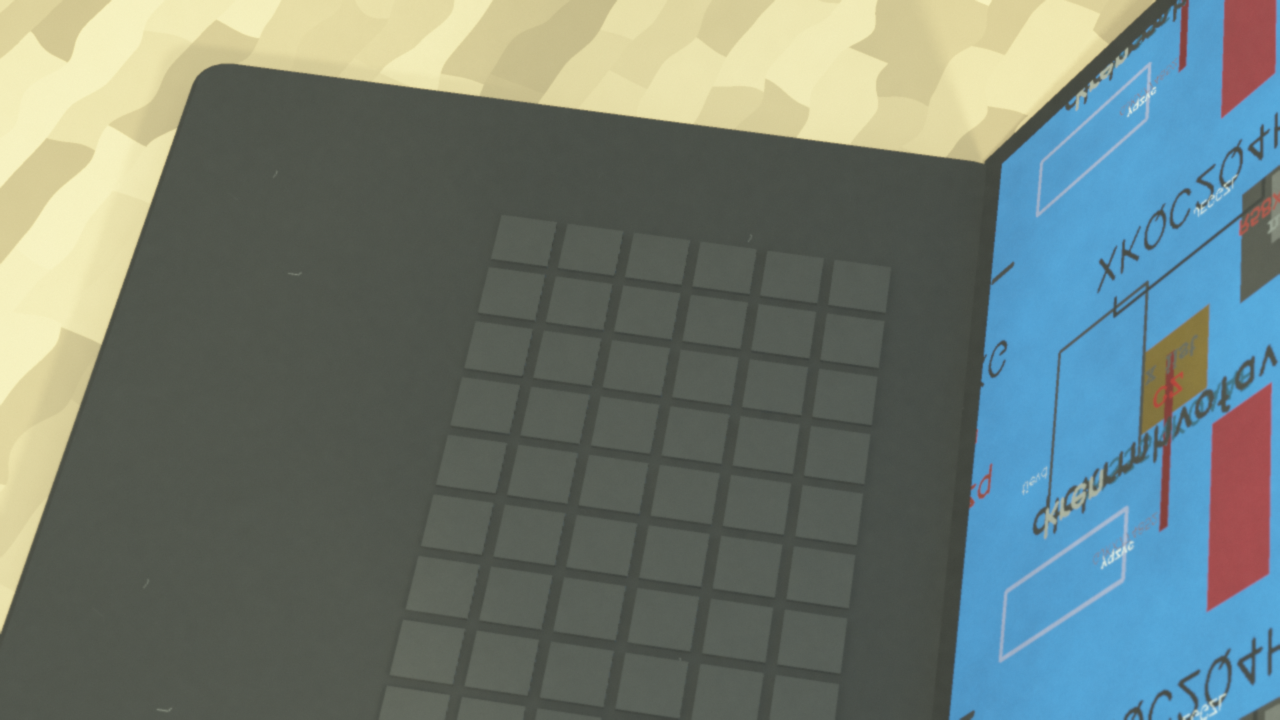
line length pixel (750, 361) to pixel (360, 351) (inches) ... 4.2
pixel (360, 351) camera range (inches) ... 26.8
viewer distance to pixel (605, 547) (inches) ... 25.4
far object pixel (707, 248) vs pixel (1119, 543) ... pixel (707, 248)
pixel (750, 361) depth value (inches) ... 26.7
